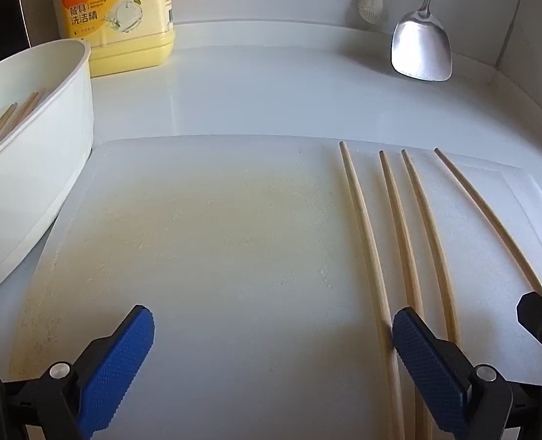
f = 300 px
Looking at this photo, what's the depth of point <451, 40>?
roughly 0.362 meters
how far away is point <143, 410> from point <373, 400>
roughly 0.092 meters
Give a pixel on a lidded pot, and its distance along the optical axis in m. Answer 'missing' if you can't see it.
missing
